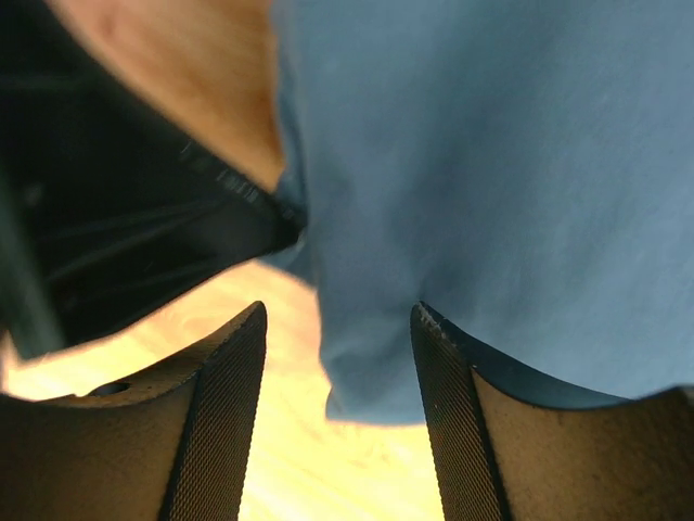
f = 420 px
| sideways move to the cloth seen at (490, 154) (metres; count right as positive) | 0.05 |
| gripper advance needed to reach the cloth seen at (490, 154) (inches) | 1 |
